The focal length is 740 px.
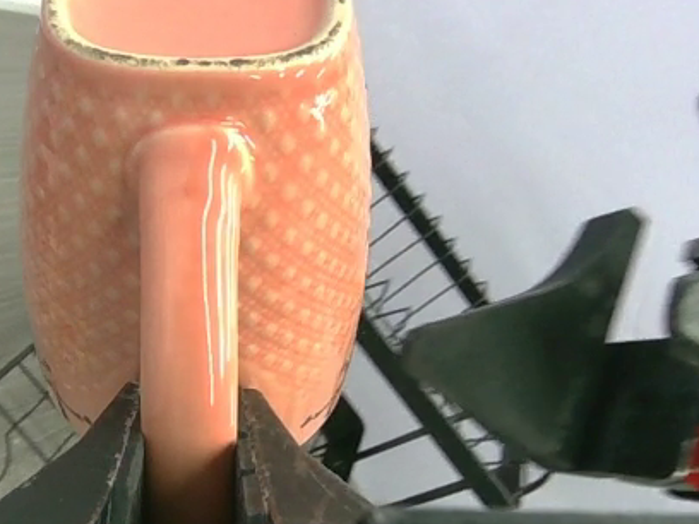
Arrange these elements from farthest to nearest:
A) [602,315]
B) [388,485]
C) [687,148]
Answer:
[388,485] > [687,148] > [602,315]

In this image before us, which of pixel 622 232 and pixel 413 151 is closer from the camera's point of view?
pixel 622 232

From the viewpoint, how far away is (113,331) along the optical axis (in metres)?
0.128

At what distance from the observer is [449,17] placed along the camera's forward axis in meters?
0.754

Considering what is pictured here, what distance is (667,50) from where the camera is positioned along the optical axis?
0.692 meters

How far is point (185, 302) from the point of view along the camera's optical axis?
10.4 centimetres

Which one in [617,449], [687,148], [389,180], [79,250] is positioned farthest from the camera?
[687,148]

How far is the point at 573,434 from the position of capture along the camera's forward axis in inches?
10.39

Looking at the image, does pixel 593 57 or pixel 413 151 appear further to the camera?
pixel 413 151

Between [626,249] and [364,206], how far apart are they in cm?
18.0

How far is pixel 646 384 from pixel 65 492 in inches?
8.61

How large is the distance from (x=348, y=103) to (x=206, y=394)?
2.03 inches

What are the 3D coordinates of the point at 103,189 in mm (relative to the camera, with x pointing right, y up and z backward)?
(-39, 12, -115)

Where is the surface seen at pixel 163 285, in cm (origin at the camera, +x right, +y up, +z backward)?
(-2.7, -0.3, -10.5)

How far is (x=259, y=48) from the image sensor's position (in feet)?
0.366

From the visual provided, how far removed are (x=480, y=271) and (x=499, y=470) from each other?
0.982 feet

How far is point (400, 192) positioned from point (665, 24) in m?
0.267

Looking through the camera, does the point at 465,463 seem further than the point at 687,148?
No

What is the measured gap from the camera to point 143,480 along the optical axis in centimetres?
10.0

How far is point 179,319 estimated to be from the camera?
0.104 meters

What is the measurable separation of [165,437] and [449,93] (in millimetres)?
696

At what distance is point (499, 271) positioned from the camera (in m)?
0.767

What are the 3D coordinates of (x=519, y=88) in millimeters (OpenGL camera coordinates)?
(151, 159, -739)
